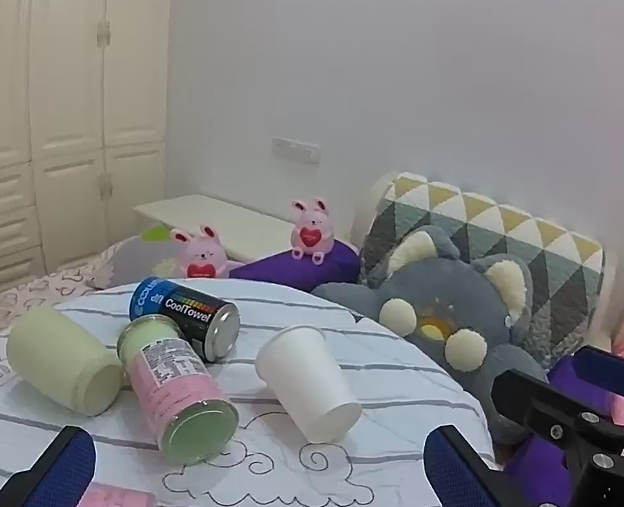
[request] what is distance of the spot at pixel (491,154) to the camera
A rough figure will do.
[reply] 1.1 m
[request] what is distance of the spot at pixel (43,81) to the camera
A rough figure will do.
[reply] 1.4 m
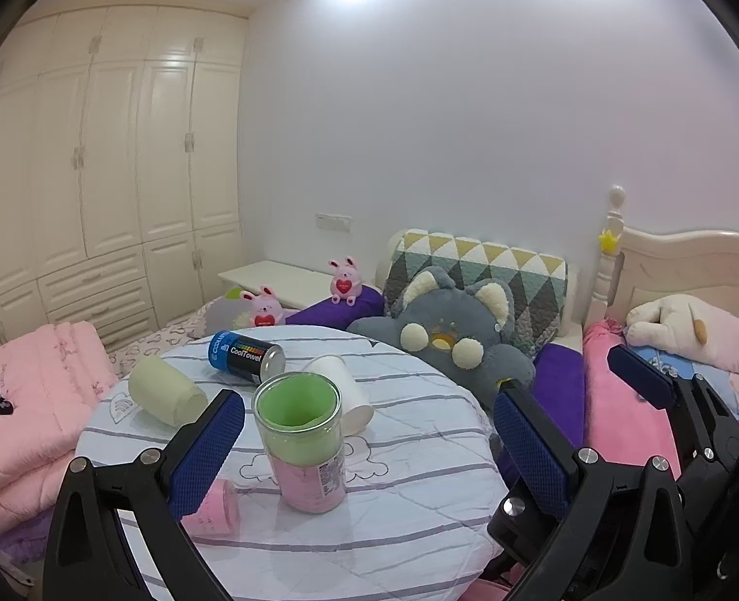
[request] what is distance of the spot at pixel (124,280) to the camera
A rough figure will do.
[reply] 1.4 m
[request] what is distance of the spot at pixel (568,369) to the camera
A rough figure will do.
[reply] 0.7 m
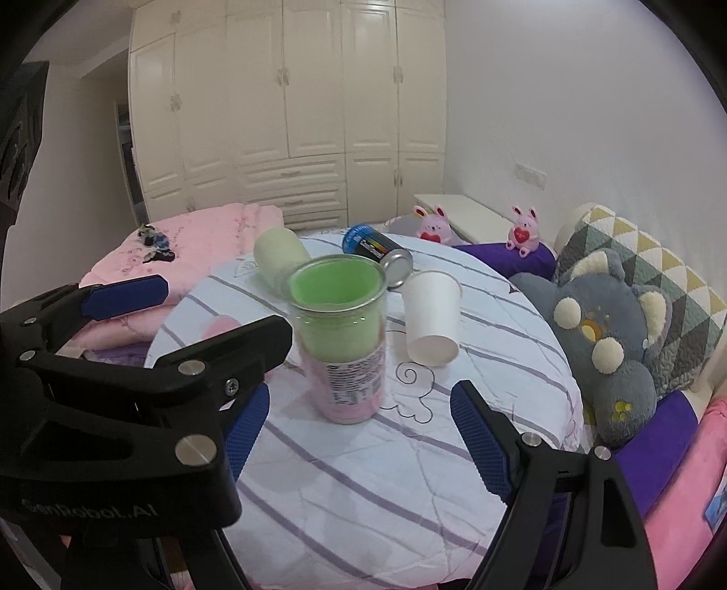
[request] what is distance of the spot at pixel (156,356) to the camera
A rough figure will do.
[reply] 0.3 m
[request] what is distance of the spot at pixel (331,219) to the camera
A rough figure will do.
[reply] 2.0 m
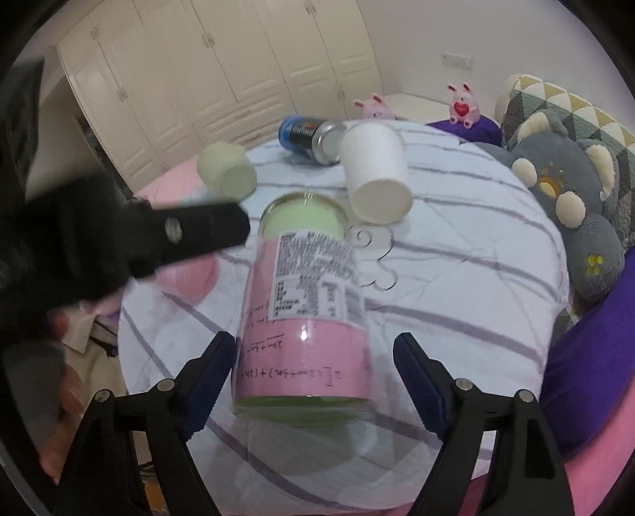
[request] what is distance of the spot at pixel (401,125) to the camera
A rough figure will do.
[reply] 0.3 m
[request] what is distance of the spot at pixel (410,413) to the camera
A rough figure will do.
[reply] 0.1 m
